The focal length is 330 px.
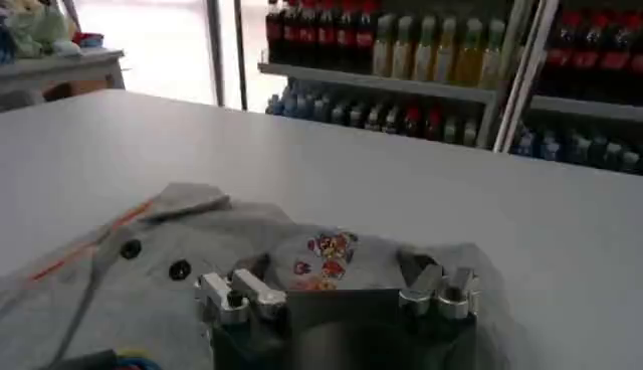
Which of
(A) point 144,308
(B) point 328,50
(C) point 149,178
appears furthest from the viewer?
(B) point 328,50

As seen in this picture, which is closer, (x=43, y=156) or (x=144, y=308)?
(x=144, y=308)

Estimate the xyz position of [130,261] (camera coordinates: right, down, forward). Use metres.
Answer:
(-0.151, 0.054, 0.255)

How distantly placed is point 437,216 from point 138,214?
283mm

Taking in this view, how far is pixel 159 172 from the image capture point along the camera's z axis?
1.263ft

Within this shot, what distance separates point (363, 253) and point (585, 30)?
1.14 metres

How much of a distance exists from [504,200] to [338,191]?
183mm

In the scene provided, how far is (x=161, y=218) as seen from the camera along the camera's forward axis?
301 mm

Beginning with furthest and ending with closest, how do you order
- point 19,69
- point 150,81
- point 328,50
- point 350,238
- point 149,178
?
1. point 150,81
2. point 328,50
3. point 19,69
4. point 149,178
5. point 350,238

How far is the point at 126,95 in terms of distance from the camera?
0.66 meters

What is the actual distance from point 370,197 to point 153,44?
8.184 ft

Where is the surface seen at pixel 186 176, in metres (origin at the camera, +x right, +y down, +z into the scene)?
(-0.158, -0.017, 0.378)

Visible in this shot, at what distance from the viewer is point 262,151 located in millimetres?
448

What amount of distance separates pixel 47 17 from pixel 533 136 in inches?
63.53

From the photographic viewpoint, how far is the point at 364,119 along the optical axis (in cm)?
131.7

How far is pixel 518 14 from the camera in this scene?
1.24 metres

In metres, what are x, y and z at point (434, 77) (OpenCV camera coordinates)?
(0.377, -0.392, 1.144)

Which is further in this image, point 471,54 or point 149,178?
point 471,54

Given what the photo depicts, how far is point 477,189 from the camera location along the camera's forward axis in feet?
1.24

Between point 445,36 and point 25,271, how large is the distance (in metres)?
1.18

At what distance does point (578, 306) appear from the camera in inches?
9.38

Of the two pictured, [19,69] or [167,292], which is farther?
[19,69]

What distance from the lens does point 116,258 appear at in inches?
10.15
